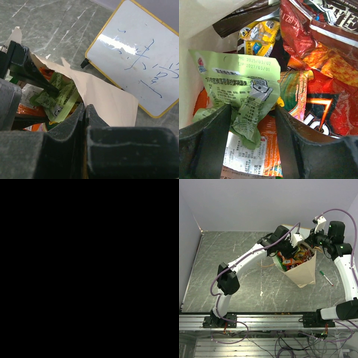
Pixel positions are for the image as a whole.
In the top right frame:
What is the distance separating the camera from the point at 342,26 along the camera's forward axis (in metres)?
0.14

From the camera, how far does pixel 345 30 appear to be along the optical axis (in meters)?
0.10

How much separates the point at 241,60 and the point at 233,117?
0.197 feet

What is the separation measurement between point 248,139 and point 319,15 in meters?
0.13

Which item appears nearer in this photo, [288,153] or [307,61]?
[288,153]

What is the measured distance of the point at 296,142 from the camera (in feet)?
0.21

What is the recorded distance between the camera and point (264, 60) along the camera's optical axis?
11.3cm

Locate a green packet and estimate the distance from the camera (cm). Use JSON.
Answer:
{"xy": [237, 78], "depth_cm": 12.7}

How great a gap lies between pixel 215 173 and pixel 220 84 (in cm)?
7.4

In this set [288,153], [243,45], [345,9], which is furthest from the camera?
[243,45]

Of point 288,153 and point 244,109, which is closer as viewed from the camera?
point 288,153

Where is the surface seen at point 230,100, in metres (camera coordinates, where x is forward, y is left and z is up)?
(0.143, 0.038, -0.011)

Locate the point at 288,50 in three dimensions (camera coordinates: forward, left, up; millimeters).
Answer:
(166, -23, 44)

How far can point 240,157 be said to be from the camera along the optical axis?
0.14 meters

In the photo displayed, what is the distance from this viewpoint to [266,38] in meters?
0.15

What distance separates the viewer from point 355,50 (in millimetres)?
100

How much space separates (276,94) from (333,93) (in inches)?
2.90

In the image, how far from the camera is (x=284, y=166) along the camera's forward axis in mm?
90
